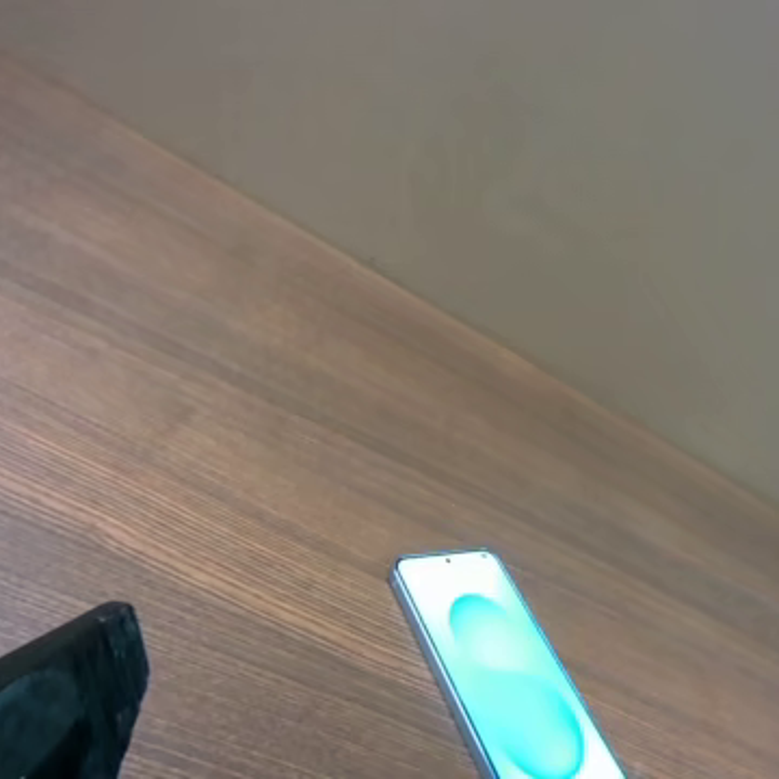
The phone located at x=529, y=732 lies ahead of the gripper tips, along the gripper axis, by 13.9cm.
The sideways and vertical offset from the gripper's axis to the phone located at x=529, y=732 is 1.7cm right and 19.7cm down.
